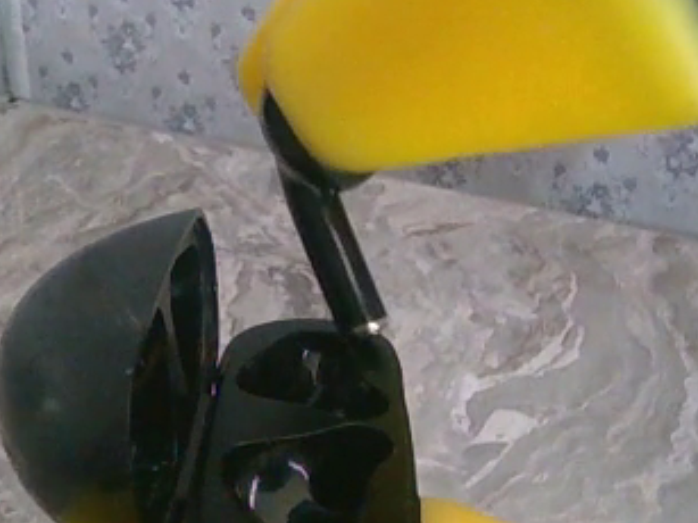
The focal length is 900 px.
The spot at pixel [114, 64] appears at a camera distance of 77 centimeters.
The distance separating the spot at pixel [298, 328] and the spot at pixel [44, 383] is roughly 4 centimeters.
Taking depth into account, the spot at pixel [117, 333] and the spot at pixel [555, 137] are 4 centimeters apart.
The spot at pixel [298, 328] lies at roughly 10 centimeters from the camera.
